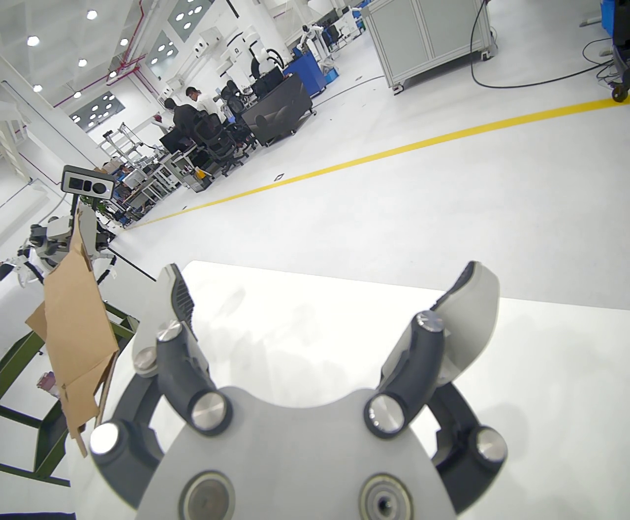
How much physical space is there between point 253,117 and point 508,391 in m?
3.227

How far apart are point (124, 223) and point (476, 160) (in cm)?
531.5

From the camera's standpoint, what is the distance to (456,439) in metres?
0.064

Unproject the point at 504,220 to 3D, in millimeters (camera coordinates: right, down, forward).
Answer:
(844, -109, 966)

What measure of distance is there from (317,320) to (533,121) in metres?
1.743

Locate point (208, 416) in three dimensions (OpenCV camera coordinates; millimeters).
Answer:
(-24, 40, 52)

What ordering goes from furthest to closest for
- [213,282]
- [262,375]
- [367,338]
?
[213,282]
[262,375]
[367,338]

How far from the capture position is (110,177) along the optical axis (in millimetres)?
354

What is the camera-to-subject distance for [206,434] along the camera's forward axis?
50mm

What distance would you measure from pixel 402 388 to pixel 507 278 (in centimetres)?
103.7

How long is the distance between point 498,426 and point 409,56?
2655mm

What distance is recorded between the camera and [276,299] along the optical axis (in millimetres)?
447

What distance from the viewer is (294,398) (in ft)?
0.997

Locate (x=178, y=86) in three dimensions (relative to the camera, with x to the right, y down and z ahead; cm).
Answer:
(-287.9, -349.9, 494.5)

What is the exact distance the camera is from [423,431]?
21.0 cm

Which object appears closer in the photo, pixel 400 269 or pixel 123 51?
pixel 400 269

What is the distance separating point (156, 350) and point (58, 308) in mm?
263

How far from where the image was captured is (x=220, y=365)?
41.2 cm

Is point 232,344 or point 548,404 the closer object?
point 548,404

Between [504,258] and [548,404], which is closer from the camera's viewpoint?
[548,404]

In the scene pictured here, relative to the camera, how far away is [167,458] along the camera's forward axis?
4.7 cm

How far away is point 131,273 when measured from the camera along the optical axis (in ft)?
4.524

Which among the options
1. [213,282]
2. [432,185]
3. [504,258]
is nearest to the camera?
[213,282]
